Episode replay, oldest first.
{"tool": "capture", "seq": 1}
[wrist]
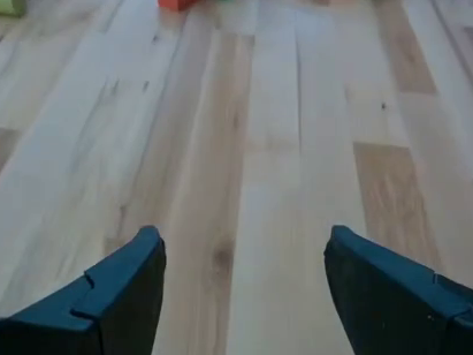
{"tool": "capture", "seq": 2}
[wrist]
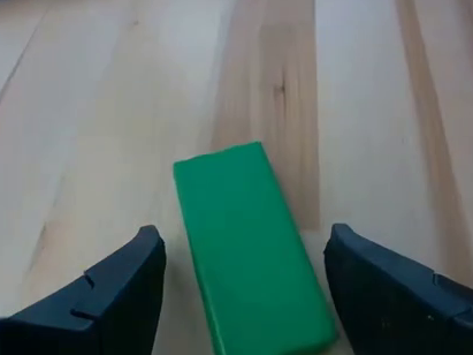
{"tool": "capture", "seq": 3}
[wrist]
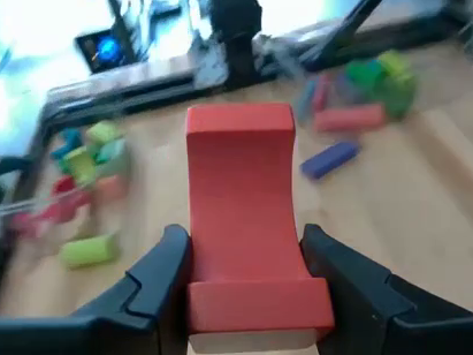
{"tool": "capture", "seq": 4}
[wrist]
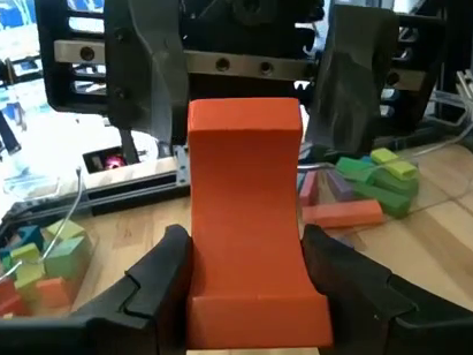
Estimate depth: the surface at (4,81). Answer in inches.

135.7 inches.

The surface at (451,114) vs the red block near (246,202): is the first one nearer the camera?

No.

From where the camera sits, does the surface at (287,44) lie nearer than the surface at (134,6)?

No.

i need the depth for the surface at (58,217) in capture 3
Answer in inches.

18.6 inches.

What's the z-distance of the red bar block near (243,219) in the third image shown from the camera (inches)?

3.8 inches.

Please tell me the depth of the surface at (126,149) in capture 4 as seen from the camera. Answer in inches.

73.4 inches.

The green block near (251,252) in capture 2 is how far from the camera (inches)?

3.8 inches.

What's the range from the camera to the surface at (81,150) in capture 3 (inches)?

20.6 inches.

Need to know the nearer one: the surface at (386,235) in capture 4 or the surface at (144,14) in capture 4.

The surface at (144,14) in capture 4.

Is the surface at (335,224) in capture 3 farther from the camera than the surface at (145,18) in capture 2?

Yes.

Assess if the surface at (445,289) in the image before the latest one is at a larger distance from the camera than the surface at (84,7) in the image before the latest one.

No.

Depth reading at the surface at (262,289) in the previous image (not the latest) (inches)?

3.1 inches.

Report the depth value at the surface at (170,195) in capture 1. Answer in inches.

10.2 inches.

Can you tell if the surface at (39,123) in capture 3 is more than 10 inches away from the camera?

Yes.

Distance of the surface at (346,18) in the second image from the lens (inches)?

6.1 inches.

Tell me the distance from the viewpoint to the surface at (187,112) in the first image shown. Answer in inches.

12.4 inches.

